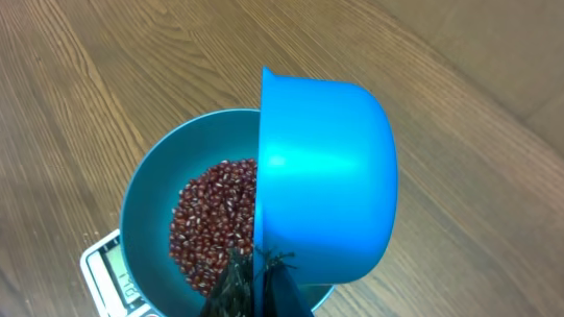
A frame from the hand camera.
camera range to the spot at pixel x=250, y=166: 313 millimetres
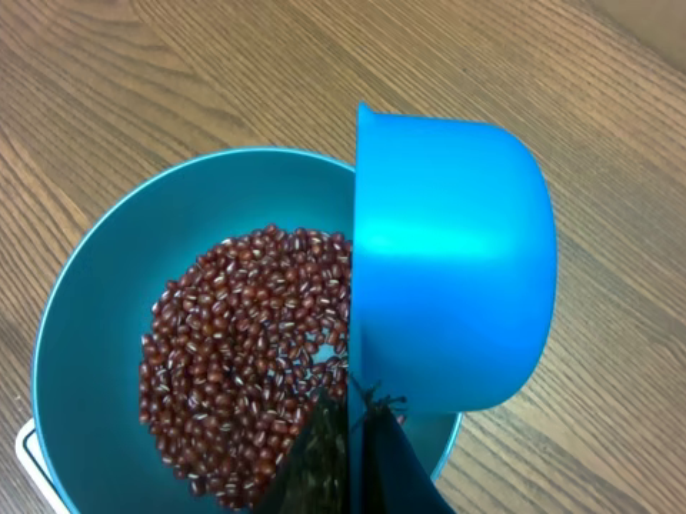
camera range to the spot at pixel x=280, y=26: 342 millimetres
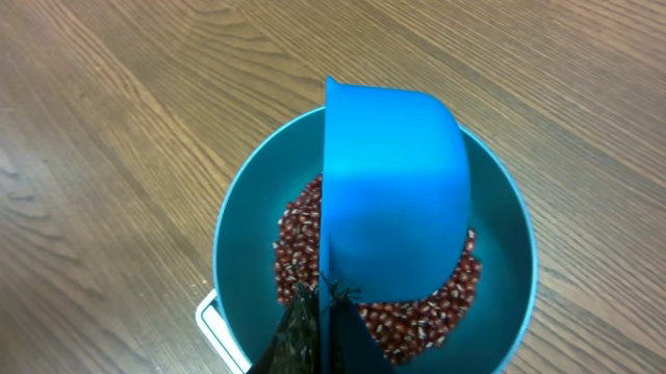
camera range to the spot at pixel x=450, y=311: 205 millimetres
